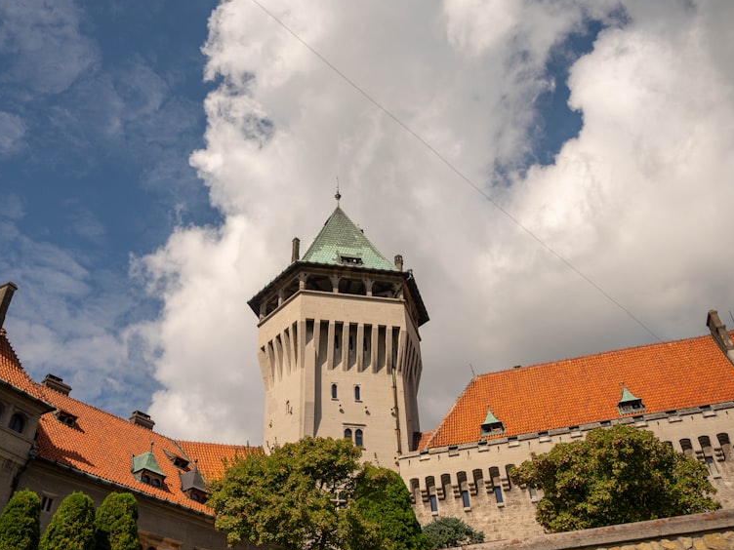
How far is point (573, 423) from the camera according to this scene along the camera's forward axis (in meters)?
37.8

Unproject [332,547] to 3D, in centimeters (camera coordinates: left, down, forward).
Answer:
(165, 1274, 2970)

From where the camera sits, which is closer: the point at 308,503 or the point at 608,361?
the point at 308,503

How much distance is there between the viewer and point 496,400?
4253 cm

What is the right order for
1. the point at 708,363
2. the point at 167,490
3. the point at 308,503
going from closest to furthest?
the point at 308,503 < the point at 167,490 < the point at 708,363

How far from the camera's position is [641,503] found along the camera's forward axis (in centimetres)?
2622

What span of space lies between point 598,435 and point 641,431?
184 centimetres

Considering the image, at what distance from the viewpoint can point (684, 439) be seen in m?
34.5

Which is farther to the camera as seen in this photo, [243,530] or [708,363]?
[708,363]

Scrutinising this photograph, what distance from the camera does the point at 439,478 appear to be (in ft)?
122

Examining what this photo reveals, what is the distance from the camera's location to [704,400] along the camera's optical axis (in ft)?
120

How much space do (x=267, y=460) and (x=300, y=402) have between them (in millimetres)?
11111

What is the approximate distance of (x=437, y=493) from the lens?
36884 millimetres

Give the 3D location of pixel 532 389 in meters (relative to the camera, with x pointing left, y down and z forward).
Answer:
(-10.76, 7.51, 42.39)

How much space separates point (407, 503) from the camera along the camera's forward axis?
34126mm

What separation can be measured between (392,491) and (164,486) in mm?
12023

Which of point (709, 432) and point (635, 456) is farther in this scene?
point (709, 432)

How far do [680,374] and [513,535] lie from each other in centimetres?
1424

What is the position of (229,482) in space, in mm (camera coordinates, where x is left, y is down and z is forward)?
(6025, 9094, 27553)

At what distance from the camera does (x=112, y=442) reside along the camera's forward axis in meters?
34.1

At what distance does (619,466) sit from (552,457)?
294 cm

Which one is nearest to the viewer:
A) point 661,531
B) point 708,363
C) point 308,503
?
point 661,531

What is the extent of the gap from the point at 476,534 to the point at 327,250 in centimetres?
2197
